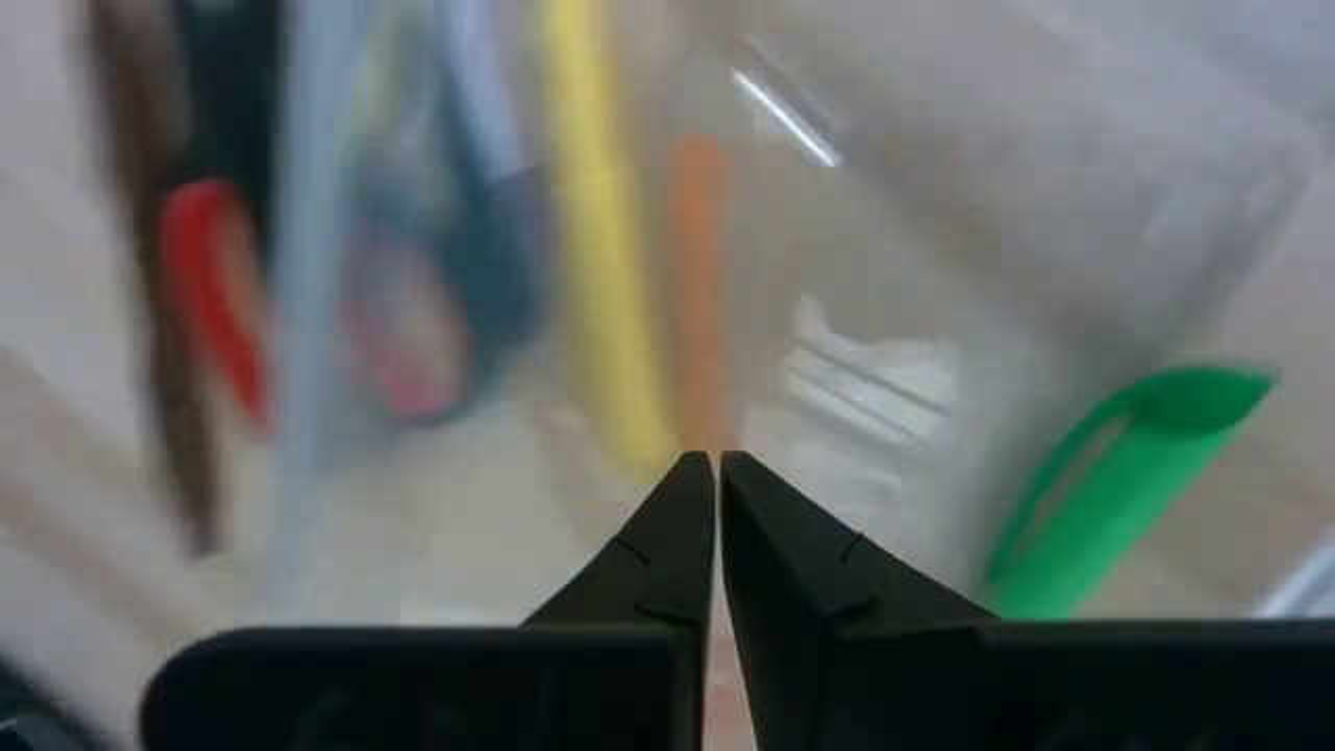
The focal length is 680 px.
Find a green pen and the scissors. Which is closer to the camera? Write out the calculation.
Green pen: pixel (1117, 470), depth ≈ 11.0 cm
Scissors: pixel (211, 295), depth ≈ 14.9 cm
Comparison: 11.0 < 14.9
Closer: green pen
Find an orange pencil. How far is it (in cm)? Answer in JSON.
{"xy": [699, 251], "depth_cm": 11.6}
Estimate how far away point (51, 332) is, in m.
0.167
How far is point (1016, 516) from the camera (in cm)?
11.8
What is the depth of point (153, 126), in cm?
13.7
